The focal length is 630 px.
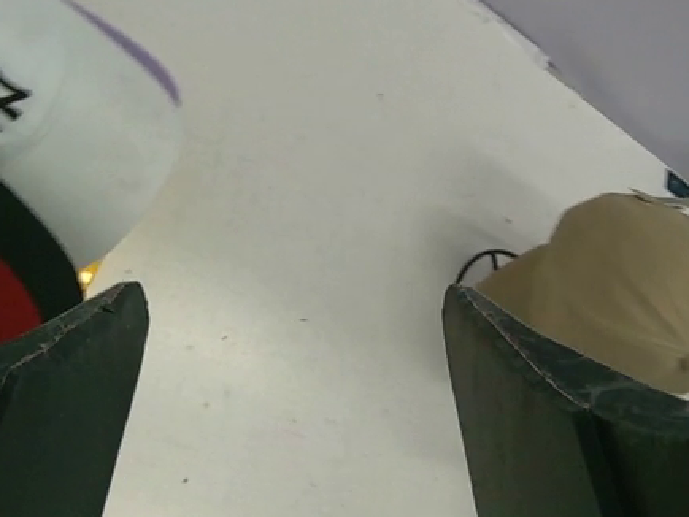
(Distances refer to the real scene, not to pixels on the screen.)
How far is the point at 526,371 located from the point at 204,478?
0.450 metres

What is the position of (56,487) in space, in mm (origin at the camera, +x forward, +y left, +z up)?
(100, 47, -37)

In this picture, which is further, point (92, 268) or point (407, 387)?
point (407, 387)

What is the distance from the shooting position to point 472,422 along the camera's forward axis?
12.5 centimetres

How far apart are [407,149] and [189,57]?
9.47 inches

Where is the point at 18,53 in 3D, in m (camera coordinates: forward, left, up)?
(0.338, 0.185, 0.117)

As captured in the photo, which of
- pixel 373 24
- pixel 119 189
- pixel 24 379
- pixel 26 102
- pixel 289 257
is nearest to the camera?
pixel 24 379

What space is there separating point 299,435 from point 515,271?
25.1 centimetres

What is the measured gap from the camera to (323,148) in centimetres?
59.1

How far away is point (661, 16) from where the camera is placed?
2.284 feet

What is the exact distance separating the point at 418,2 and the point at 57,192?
0.477 m

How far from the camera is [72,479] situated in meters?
0.106

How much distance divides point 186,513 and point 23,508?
1.415 ft

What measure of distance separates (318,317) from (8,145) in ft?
0.991

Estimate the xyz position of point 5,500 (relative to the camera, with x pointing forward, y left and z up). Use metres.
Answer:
(0.084, 0.046, -0.033)

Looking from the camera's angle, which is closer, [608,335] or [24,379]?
[24,379]

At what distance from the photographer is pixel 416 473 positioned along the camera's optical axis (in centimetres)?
60.4

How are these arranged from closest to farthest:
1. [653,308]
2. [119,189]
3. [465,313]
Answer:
1. [465,313]
2. [119,189]
3. [653,308]

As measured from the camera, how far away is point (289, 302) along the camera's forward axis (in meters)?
0.552

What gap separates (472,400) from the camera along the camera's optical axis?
0.408ft

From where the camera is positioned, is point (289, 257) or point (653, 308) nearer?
point (653, 308)

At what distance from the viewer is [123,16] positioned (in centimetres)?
49.9

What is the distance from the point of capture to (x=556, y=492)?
82 millimetres
